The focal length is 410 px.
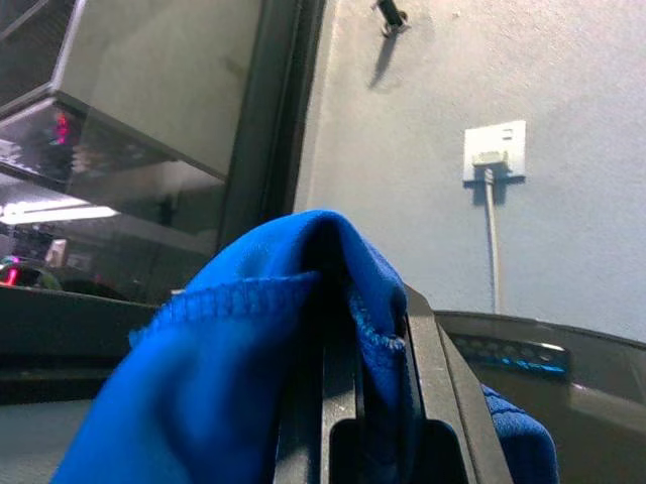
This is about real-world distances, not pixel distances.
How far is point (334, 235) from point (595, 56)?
720 mm

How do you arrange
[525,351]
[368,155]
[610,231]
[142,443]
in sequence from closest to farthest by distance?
[142,443] < [525,351] < [610,231] < [368,155]

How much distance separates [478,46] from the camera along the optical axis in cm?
73.0

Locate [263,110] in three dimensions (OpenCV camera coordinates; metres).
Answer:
(-0.124, -0.269, 0.866)

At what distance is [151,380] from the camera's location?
0.065 meters

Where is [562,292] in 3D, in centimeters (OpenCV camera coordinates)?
(31.9, 7.4, 54.0)

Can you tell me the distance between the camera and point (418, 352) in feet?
0.244

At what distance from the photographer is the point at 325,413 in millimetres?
65

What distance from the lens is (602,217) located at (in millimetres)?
541

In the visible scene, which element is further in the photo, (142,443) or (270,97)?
(270,97)

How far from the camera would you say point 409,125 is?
76.4 cm

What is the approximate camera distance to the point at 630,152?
1.791ft

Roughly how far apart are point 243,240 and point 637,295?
57.8 centimetres

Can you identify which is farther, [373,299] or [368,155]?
[368,155]

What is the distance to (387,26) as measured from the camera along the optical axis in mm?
861

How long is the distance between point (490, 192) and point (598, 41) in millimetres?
276

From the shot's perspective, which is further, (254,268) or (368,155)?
(368,155)

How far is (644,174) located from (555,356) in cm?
31.6

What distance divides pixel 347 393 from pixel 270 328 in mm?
17

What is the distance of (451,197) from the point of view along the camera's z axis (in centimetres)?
66.3

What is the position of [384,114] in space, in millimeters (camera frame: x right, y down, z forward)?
(122, -243, 808)

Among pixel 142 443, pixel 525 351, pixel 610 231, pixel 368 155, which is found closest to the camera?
pixel 142 443
